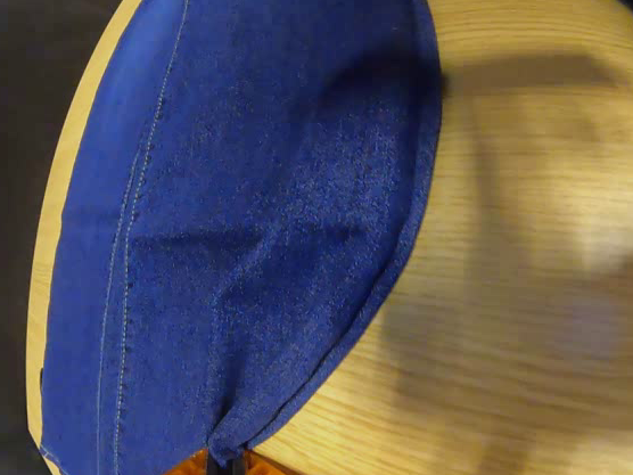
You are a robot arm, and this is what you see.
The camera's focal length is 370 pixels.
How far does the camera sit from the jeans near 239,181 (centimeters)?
15.5 centimeters
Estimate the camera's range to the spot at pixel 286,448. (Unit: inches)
4.8 inches
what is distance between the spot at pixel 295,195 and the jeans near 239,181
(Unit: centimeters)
3.2 centimeters
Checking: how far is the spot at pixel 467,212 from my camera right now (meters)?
0.108 meters
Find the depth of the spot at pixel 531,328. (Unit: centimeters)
8.9 centimeters
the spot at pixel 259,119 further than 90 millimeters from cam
Yes
